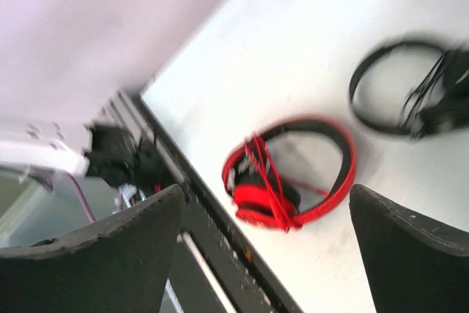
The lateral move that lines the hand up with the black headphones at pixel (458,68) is 8.7 in to the right.
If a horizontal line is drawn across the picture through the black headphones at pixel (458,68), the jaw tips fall below it.
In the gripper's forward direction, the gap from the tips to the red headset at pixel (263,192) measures 4.3 in.
